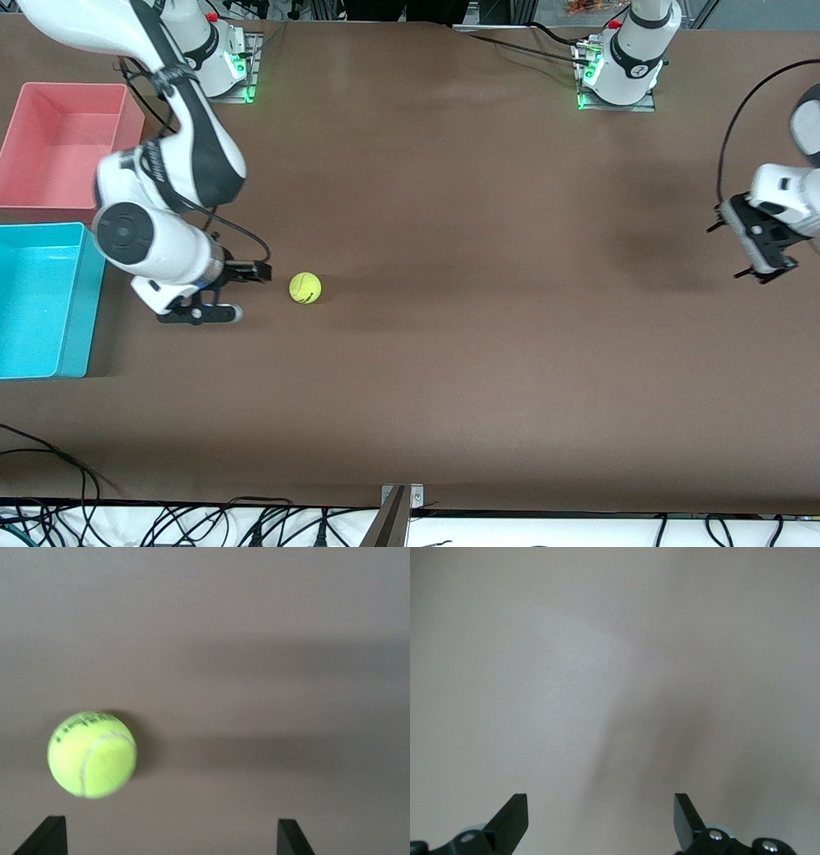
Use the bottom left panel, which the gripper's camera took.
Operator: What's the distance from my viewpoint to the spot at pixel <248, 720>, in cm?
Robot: 32.8 cm.
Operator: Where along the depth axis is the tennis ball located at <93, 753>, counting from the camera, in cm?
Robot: 27.8 cm.
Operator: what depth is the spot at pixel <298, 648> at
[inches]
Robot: 12.1 in.
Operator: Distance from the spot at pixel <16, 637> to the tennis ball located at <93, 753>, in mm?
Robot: 124 mm.
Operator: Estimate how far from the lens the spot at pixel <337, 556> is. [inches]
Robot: 11.3 in.
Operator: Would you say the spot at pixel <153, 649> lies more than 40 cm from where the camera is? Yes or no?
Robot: No.
